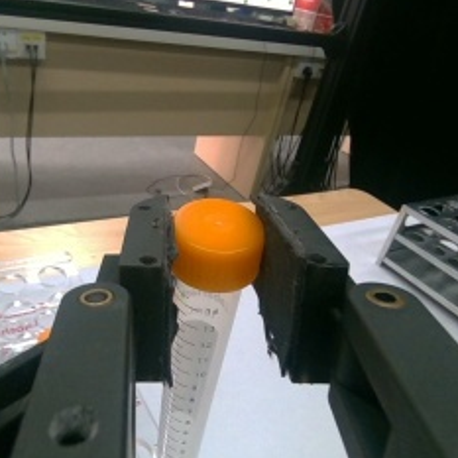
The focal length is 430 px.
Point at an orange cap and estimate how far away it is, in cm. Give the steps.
Location: (219, 232)
Endpoints: (178, 244), (263, 247)
Size in the image = √((263 - 178)² + (247 - 244)²) = 85 px
Physical size ≈ 2.0 cm
Distance = focal length × physical size / size in the image = 430 × 2.0 / 85 = 10.1 cm
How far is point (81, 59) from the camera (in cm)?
138.2
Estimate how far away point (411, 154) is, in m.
1.26
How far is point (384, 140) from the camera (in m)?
1.34
